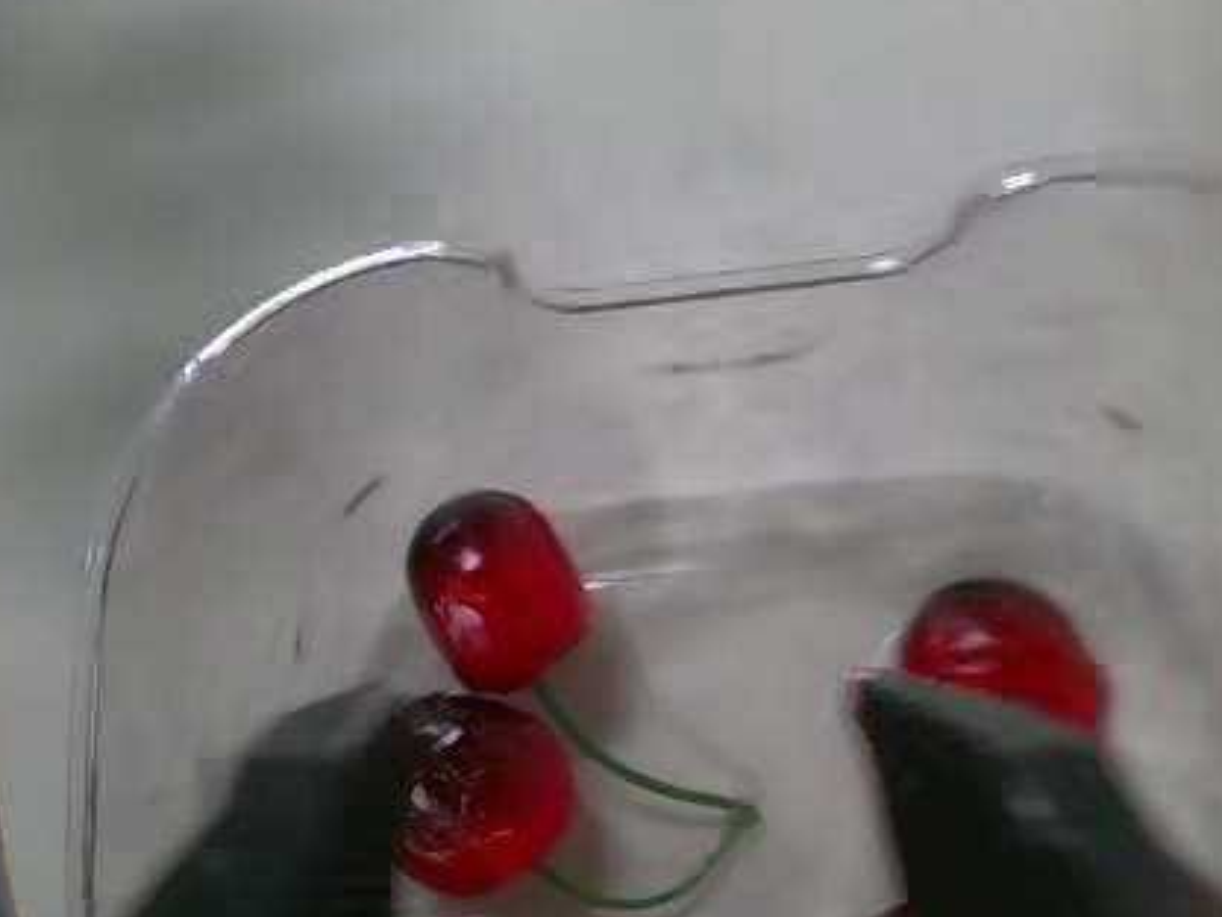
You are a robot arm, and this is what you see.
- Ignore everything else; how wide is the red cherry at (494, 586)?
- 2.4 cm
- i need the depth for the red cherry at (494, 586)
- 17.6 cm
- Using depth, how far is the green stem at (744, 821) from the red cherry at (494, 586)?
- 5.7 cm
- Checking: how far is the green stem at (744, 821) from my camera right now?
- 19.0 cm
